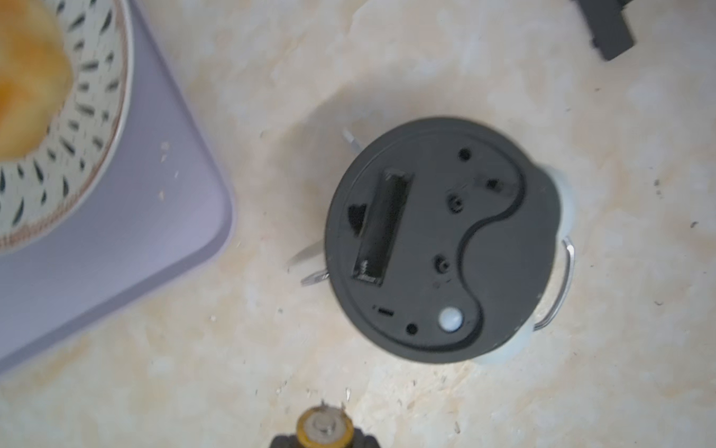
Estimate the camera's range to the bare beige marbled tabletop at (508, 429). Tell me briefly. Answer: 0.250 metres from the camera.
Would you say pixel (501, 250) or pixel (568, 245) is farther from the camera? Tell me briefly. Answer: Pixel (568, 245) sits farther back.
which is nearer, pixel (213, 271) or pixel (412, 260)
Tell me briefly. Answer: Pixel (412, 260) is closer.
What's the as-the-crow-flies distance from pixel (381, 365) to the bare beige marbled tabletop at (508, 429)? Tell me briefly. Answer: It comes to 0.096 metres.
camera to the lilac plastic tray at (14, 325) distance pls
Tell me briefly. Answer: Its depth is about 0.194 metres.
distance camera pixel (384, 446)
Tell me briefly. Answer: Roughly 0.239 metres from the viewpoint.
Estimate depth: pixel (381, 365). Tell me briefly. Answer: Roughly 0.236 metres.
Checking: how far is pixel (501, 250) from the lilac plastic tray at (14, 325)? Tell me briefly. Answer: About 0.289 metres.
